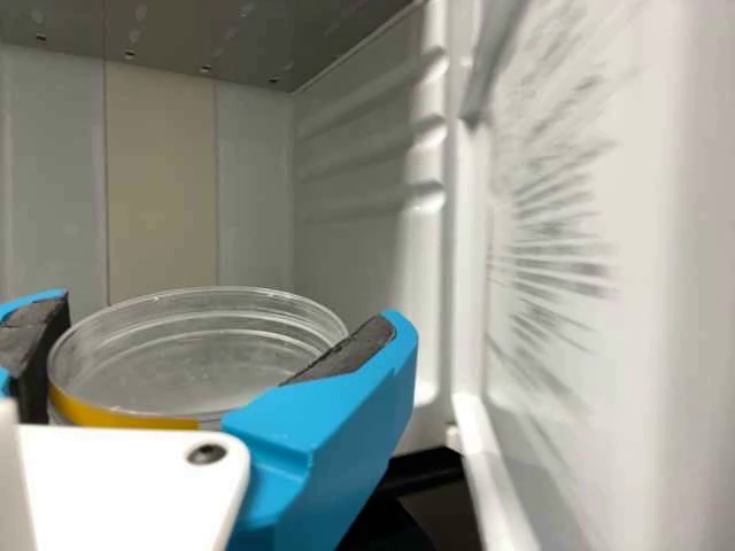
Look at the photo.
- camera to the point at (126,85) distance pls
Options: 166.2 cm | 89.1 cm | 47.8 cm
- 47.8 cm
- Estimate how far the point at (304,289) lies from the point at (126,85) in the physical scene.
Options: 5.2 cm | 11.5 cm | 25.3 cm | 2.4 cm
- 25.3 cm
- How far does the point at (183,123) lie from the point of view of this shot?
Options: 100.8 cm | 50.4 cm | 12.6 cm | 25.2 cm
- 50.4 cm
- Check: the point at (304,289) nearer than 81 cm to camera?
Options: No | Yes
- Yes
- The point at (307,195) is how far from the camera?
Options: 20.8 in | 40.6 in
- 20.8 in
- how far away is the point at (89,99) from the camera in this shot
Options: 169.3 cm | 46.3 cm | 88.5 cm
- 46.3 cm
